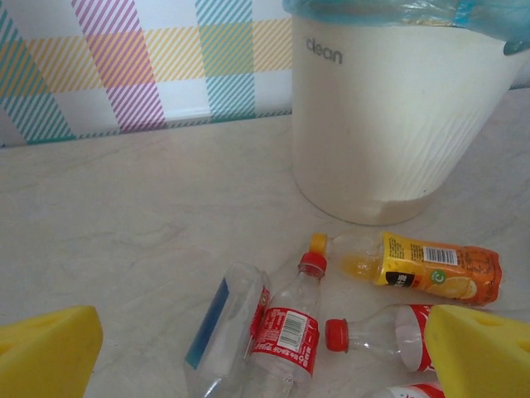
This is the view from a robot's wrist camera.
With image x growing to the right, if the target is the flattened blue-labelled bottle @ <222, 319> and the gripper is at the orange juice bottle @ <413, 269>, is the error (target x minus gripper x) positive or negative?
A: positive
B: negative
B: negative

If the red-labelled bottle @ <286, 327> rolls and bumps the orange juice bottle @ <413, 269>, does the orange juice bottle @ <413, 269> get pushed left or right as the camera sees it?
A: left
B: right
B: right

